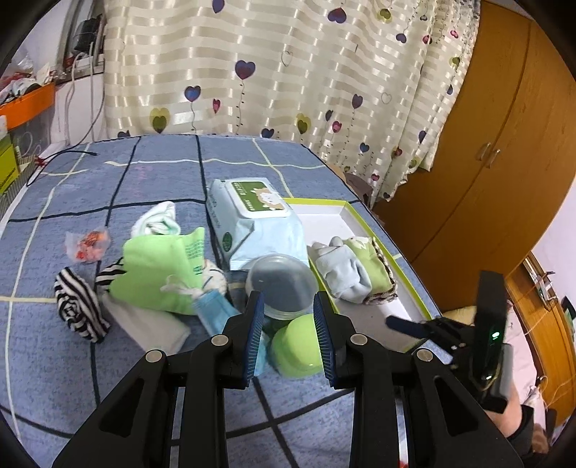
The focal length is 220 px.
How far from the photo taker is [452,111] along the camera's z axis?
2.234 feet

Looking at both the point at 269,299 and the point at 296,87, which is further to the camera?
the point at 296,87

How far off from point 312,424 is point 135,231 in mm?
287

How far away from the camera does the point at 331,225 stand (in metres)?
0.401

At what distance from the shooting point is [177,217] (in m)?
0.296

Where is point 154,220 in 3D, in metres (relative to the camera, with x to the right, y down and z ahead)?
(-0.153, -0.025, 0.226)

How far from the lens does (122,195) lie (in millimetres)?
291

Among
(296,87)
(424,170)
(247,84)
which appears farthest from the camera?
(424,170)

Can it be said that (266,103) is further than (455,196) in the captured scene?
No

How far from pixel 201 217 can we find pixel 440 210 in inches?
40.23

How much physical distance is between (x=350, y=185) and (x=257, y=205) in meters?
0.807

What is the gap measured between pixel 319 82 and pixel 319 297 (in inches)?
28.68

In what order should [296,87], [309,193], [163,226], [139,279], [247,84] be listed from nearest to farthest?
[139,279], [163,226], [309,193], [247,84], [296,87]

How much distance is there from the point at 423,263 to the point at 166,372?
117.9 centimetres

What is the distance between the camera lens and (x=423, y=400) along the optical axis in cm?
4.4

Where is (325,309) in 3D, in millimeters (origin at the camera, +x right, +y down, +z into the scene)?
(18, 32, 101)

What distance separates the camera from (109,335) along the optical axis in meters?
0.157

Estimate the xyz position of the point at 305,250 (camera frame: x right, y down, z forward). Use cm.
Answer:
(2.3, 1.1, 27.2)

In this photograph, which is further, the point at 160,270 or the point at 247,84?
the point at 247,84

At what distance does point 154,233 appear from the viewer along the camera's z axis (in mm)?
223

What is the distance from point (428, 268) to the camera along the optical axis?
37.29 inches

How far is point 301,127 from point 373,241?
56.1 cm

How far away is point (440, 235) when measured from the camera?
2.865ft
